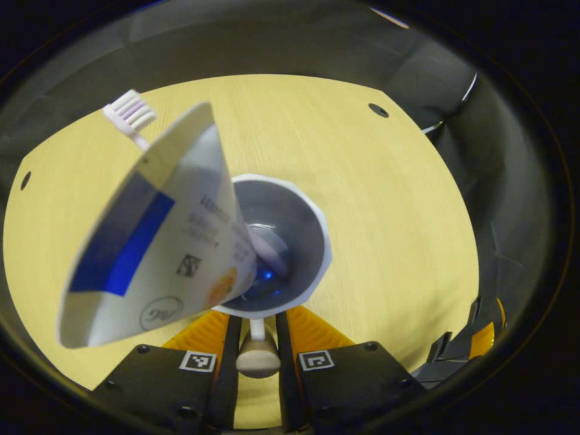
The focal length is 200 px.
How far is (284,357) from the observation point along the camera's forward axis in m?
0.070

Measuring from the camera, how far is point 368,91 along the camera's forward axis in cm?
35.0

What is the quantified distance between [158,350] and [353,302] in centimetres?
19.0

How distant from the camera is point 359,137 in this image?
0.876ft

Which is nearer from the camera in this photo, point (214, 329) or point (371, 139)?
point (214, 329)

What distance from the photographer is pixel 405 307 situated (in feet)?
0.668

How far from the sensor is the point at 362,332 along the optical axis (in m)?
0.179

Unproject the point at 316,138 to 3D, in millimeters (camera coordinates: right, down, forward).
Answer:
(41, -123, 246)

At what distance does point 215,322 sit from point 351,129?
1.062 feet

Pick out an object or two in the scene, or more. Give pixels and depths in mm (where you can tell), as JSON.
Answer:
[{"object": "wooden desk", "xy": [385, 200], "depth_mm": 240}, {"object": "white cup", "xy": [315, 241]}, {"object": "toothpaste", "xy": [161, 235]}]

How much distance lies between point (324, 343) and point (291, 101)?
1.118 feet

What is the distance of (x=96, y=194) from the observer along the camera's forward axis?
0.151 metres

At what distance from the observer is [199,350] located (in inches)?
2.56

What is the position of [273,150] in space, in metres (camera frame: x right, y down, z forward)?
(-0.018, -0.094, 0.223)

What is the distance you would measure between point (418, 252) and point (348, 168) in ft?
0.551

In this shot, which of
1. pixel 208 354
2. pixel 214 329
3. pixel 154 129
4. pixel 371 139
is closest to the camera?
pixel 208 354

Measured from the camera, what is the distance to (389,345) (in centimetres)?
18.4

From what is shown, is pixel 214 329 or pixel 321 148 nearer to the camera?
pixel 214 329
